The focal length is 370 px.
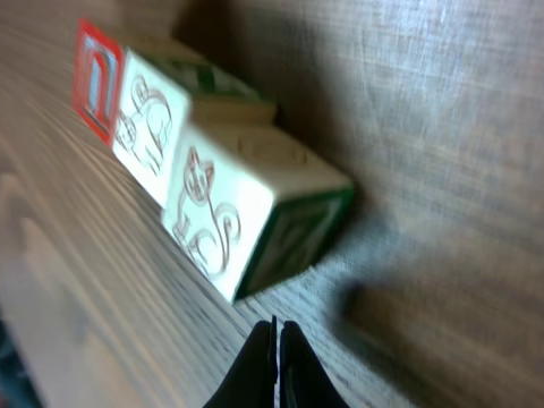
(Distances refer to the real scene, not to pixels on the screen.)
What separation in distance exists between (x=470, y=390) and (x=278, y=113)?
8.1 cm

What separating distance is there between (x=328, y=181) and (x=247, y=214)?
0.070 ft

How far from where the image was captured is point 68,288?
25.0cm

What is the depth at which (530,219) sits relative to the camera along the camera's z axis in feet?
0.22

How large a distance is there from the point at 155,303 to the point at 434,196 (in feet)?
0.44

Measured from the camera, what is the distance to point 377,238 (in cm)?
8.8

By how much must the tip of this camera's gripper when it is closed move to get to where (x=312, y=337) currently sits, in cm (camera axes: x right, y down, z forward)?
(1.0, 0.4, 1.2)

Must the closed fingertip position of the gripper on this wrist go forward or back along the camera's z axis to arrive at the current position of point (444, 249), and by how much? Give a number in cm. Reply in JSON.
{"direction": "back", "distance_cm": 1.7}

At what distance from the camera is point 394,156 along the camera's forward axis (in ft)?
0.27

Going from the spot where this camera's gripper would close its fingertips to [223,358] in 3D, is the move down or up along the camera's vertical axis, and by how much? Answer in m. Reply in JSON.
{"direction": "down", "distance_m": 0.023}

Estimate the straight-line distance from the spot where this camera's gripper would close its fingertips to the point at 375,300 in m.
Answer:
0.03

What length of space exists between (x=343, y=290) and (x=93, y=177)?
6.10 inches

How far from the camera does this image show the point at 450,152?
7.4 cm

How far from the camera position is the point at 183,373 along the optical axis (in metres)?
0.16

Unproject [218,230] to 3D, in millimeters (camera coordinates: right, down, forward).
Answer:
(-11, 6, 79)

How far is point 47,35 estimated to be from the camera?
0.21m

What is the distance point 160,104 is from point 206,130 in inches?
0.63

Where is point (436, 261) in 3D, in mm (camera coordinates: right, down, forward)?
(36, 12, 79)

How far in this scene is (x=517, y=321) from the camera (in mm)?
70

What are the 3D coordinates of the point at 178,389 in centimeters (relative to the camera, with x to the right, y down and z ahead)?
(-4.2, 8.4, 16.6)

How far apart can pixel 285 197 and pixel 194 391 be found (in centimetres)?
12.4

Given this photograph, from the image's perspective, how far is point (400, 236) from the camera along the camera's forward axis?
84 millimetres

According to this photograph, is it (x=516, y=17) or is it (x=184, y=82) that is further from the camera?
(x=184, y=82)

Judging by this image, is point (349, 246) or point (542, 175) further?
point (349, 246)

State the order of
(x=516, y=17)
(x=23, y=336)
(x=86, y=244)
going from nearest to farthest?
1. (x=516, y=17)
2. (x=86, y=244)
3. (x=23, y=336)

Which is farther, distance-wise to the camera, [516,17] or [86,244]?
[86,244]

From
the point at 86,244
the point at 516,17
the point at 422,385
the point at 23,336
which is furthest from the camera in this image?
the point at 23,336
